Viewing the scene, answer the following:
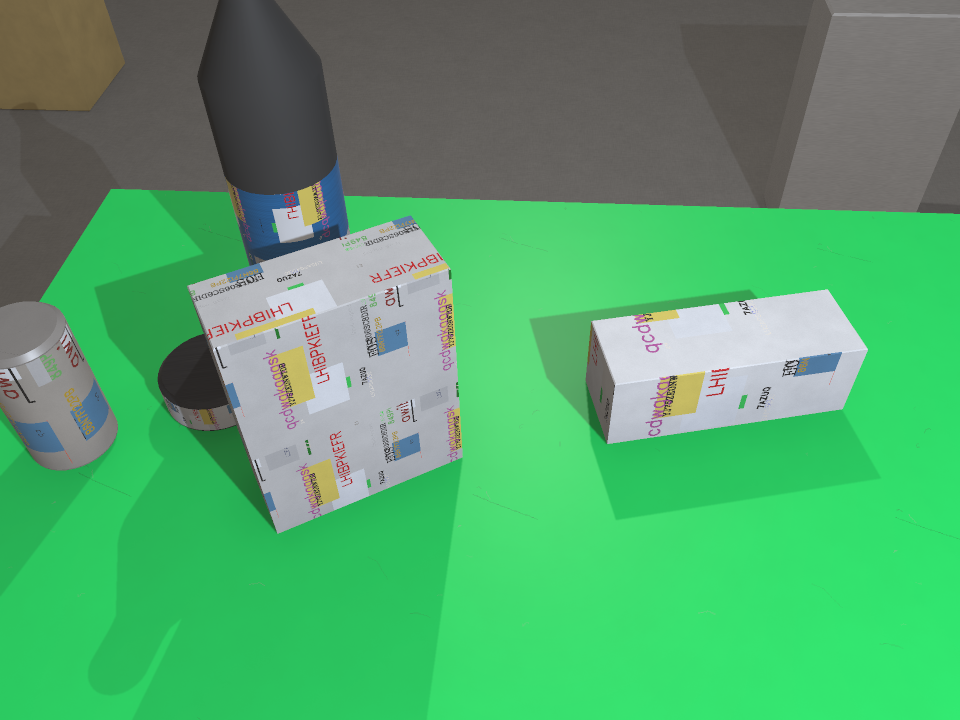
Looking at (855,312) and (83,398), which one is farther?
(855,312)

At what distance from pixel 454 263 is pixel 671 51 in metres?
1.817

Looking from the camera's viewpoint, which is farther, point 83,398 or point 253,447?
point 83,398

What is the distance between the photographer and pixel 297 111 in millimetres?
607

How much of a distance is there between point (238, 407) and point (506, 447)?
226 mm

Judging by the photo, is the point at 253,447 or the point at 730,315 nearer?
the point at 253,447

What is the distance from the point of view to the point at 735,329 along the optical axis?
2.155ft

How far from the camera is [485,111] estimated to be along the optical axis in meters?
2.190

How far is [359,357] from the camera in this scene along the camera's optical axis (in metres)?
0.543

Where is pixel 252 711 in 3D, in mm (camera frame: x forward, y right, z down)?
(535, -140, 217)

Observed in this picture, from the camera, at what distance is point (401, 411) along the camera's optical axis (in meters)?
0.596

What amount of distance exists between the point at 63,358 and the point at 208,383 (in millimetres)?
109

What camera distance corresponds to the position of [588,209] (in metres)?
0.879

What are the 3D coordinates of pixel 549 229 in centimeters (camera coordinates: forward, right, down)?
(85.8, 6.9, -12.9)

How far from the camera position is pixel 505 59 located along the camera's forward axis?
2.374 metres

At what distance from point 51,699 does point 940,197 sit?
6.384 ft

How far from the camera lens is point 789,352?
63.9 centimetres

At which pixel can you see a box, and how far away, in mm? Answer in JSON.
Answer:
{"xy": [338, 367], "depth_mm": 540}
